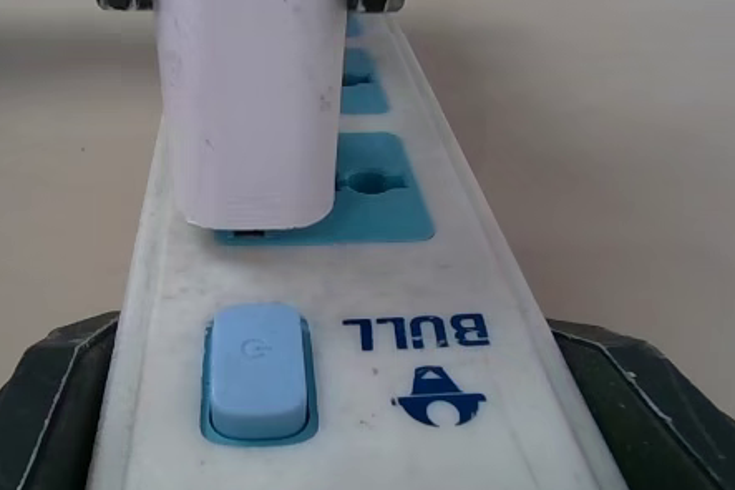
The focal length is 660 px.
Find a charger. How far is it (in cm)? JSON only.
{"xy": [246, 40], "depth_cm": 7.2}
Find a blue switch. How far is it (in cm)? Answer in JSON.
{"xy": [256, 367], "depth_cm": 7.0}
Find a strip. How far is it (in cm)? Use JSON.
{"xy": [314, 372], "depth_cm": 7.3}
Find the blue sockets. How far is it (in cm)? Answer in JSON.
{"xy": [370, 190], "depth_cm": 10.6}
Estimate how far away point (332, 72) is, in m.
0.078
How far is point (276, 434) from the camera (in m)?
0.067
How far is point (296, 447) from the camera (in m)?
0.067
